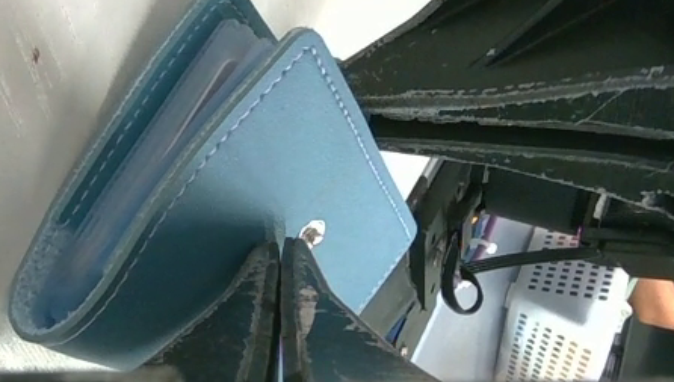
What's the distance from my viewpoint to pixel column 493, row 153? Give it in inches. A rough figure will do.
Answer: 6
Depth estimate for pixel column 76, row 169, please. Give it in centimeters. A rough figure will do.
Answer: 11
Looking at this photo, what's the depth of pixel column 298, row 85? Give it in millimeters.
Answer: 124
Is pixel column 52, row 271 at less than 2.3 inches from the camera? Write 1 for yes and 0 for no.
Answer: 0
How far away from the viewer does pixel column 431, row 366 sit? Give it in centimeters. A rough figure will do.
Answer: 45
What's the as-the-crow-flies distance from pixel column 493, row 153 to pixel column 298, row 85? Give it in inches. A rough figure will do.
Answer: 2
